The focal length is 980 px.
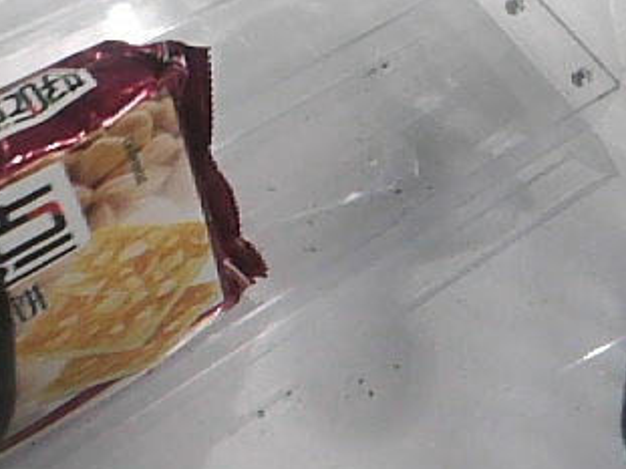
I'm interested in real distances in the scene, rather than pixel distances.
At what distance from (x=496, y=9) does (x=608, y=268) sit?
5.27 inches

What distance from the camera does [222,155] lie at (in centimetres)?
41.1

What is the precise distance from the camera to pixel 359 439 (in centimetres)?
36.9

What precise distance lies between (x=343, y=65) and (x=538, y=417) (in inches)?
6.68

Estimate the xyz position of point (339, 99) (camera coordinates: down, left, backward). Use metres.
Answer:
(-0.059, -0.011, -0.427)

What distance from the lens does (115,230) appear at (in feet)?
0.965

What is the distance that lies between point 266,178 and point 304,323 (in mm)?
64

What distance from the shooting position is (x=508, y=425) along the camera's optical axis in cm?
37.5

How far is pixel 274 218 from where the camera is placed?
1.316ft

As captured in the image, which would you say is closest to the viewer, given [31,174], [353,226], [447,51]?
[31,174]

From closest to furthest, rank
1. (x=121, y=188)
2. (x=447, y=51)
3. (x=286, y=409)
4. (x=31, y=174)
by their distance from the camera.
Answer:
(x=31, y=174)
(x=121, y=188)
(x=286, y=409)
(x=447, y=51)

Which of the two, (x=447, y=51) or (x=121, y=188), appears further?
(x=447, y=51)

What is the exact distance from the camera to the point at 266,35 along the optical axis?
43.8 centimetres

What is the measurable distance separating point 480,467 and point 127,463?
0.126m

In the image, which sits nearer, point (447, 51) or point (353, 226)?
point (353, 226)

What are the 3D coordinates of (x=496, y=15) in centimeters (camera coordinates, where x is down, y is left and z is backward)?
(-10.2, -8.6, -45.2)

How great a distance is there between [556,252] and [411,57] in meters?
0.109

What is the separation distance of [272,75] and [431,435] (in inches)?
6.55

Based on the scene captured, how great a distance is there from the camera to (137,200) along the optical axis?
292 mm

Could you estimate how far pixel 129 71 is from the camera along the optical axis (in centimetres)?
27.7

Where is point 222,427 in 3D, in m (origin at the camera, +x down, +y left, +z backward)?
(0.069, 0.033, -0.367)

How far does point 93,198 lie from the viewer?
0.281 m

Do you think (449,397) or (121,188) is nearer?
(121,188)
